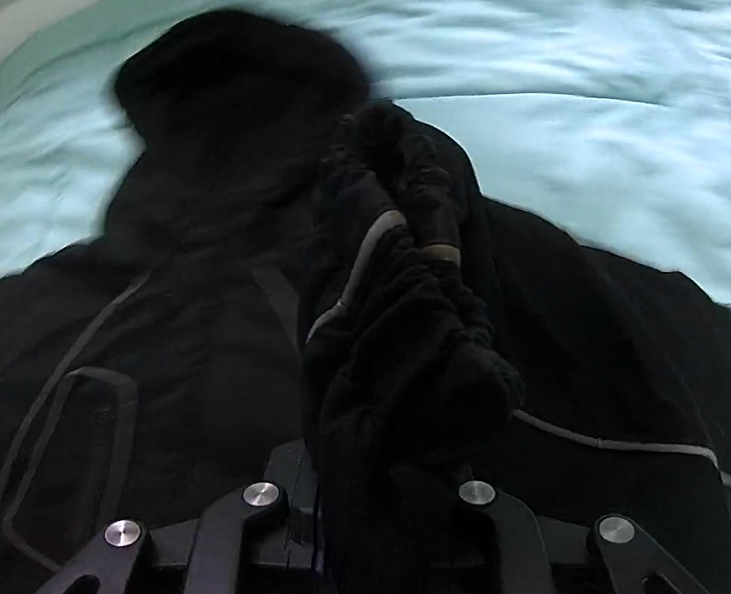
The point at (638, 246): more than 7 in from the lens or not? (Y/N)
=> Y
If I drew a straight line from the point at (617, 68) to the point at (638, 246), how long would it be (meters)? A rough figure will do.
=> About 0.21 m
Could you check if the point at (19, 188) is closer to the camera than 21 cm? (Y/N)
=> N
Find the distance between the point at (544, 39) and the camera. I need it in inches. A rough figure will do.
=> About 16 in
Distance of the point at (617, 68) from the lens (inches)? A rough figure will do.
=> About 15 in
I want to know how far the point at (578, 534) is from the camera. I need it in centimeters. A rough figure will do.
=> About 7 cm
